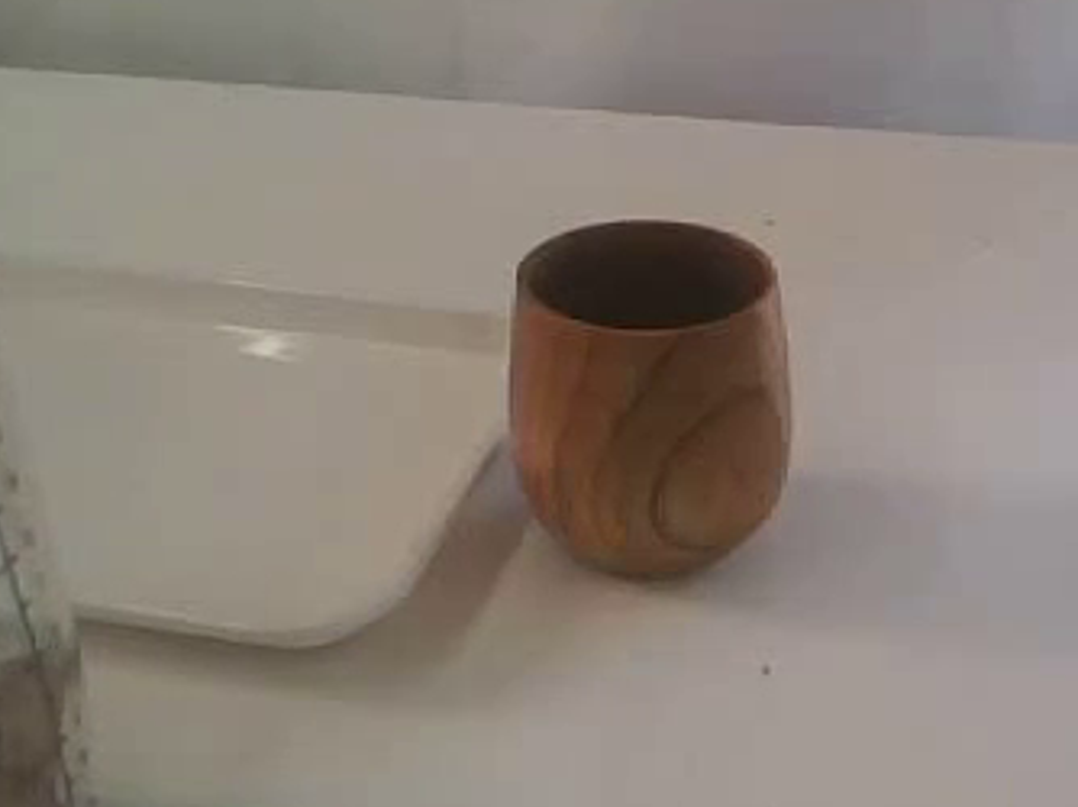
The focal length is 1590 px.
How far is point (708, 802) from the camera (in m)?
0.356
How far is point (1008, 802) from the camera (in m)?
0.358
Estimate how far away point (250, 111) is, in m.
0.723
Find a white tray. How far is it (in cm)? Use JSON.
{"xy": [237, 495], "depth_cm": 45.2}
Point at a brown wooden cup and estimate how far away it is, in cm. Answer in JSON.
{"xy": [656, 392], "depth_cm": 38.2}
